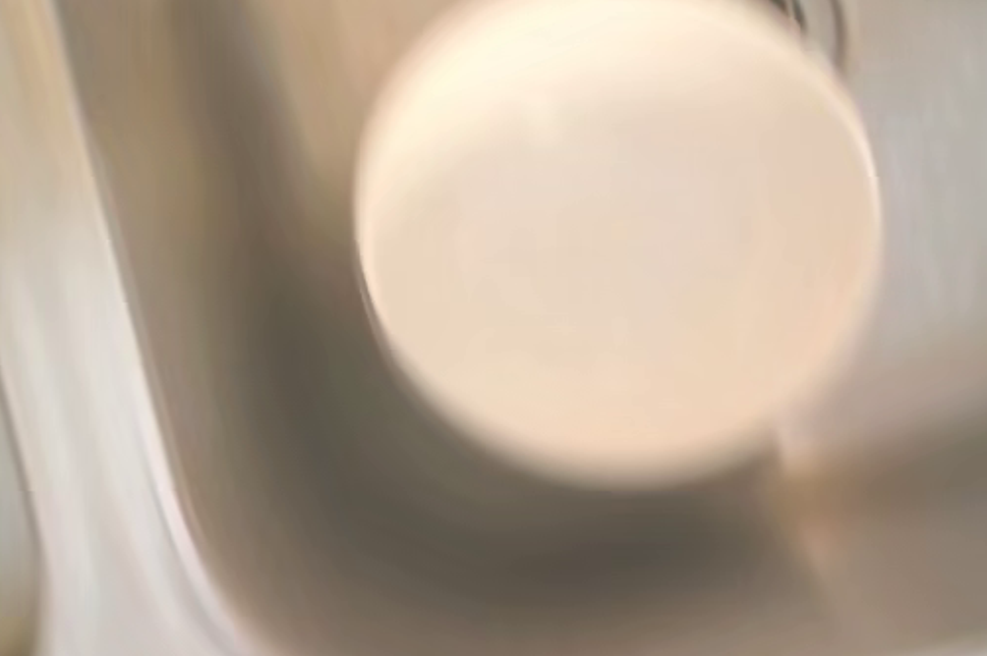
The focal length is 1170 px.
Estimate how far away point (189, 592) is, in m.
0.265
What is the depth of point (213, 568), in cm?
26.8
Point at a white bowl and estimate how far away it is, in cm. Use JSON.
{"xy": [618, 195], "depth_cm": 35.8}
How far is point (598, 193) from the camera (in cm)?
35.8
